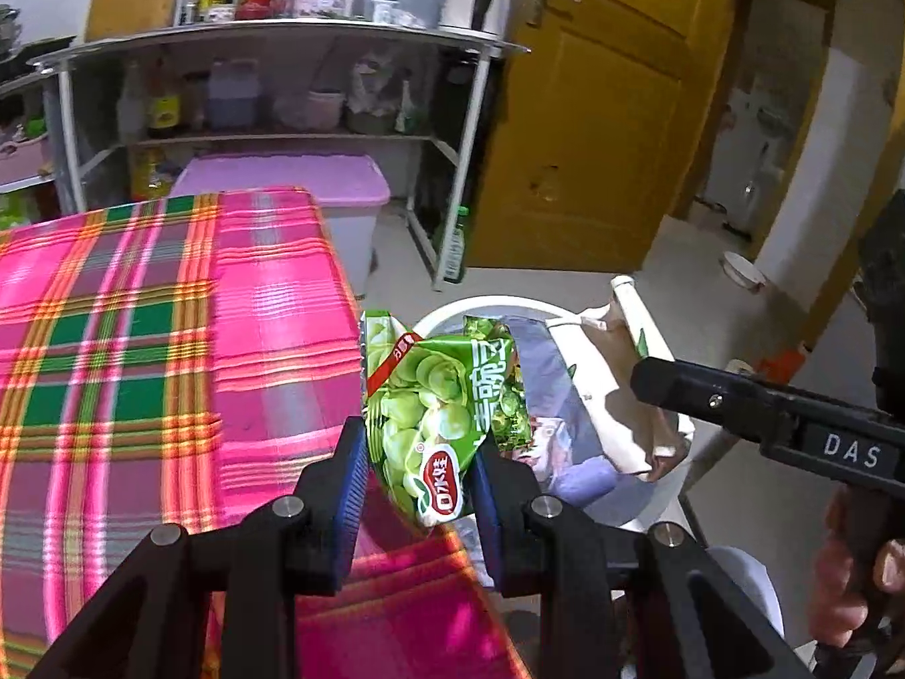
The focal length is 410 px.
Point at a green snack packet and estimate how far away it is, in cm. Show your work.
Location: (433, 395)
Endpoints: (365, 420), (520, 414)
Apparent size = sqrt((520 - 365)^2 + (420 - 414)^2) = 155 px
Actual size ≈ 4.5 cm
Distance = focal length * actual size / apparent size = 410 * 4.5 / 155 = 11.9 cm
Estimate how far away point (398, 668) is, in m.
0.123
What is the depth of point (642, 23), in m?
0.879
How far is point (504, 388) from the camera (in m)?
0.112
